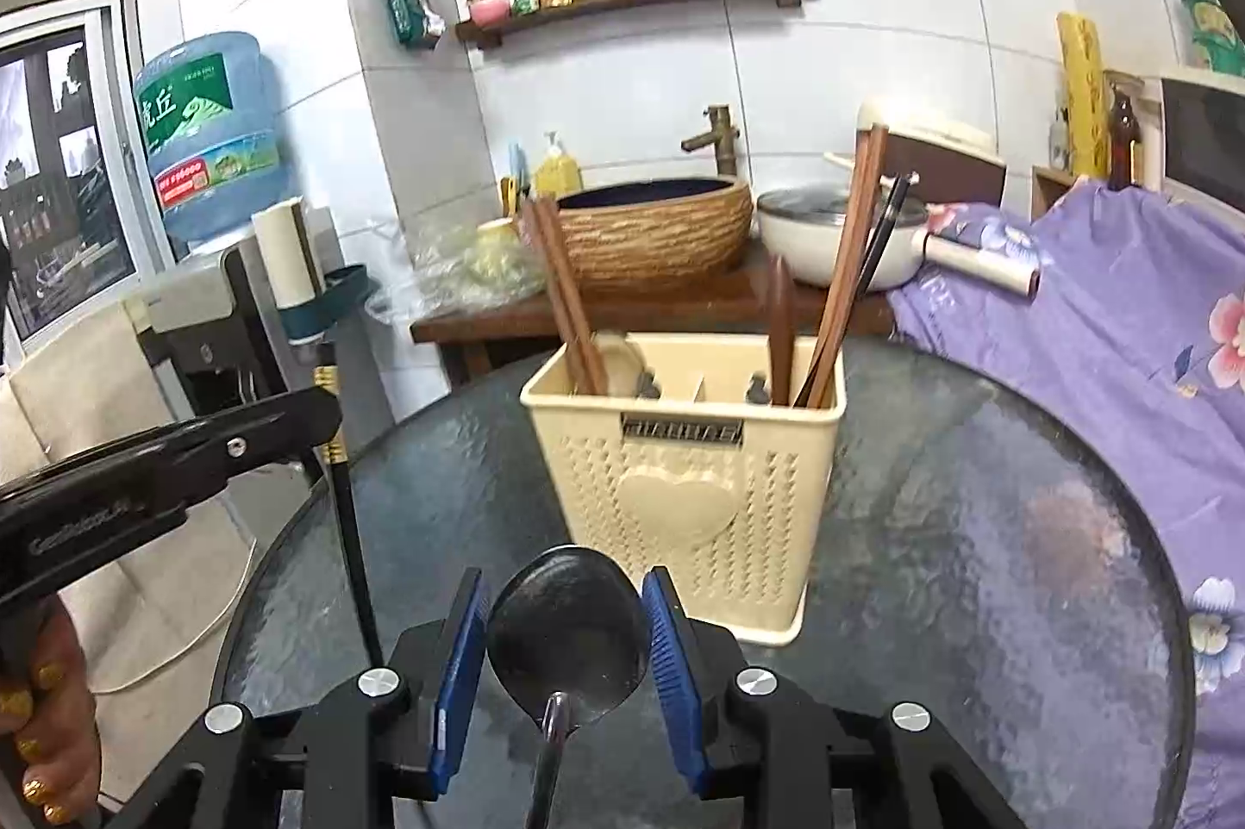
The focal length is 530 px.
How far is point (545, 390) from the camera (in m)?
0.259
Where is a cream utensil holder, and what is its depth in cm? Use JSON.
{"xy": [695, 481], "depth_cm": 22.8}
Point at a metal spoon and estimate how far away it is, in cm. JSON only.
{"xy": [566, 628], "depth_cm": 11.4}
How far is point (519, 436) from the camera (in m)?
0.525
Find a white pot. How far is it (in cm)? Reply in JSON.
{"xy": [801, 220], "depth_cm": 64.4}
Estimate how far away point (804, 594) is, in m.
0.292
